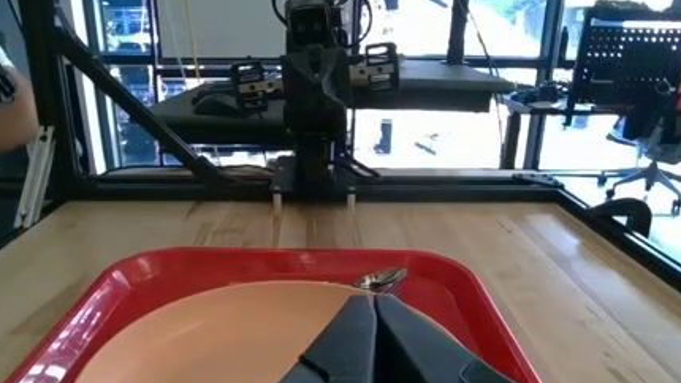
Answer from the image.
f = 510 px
In this picture, how far from the camera is the plate seen at (208, 356) (cm)?
38 cm

In this picture, how far from the camera is the surface at (528, 40) (cm)?
351 cm

In this picture, how far from the camera is the surface at (591, 30) (cm)?
226 cm

In this picture, how far from the camera is the surface at (201, 165) (cm)?
76 cm

In this picture, how far from the camera is the surface at (532, 19) (cm)?
348 cm

In this picture, how far from the camera is the surface at (194, 5) (cm)?
293 cm

